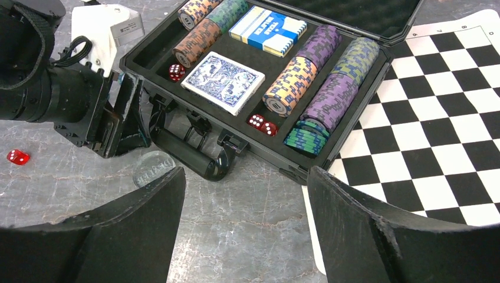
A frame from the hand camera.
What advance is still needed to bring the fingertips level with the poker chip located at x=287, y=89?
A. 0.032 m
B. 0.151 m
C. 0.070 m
B
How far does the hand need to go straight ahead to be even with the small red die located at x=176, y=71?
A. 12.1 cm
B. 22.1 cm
B
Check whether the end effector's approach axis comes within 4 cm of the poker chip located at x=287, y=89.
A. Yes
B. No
B
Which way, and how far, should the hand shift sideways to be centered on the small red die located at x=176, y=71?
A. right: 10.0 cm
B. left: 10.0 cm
B
